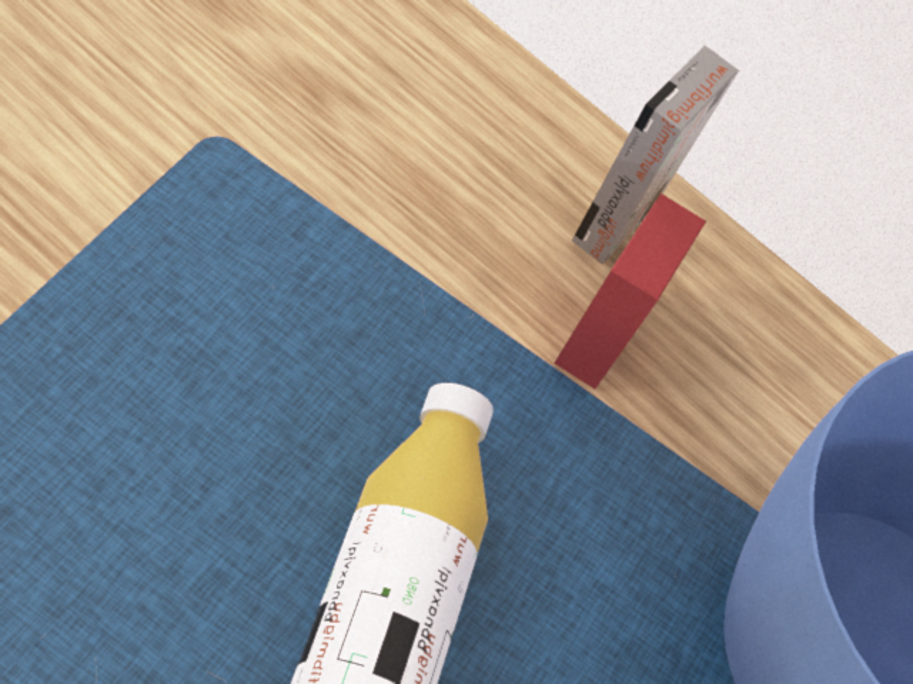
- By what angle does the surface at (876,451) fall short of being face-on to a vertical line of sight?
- approximately 78 deg
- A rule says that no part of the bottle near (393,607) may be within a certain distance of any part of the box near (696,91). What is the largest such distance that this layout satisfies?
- approximately 12 cm
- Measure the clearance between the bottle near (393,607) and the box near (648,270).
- approximately 6 cm
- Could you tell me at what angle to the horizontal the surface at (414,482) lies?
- approximately 19 deg
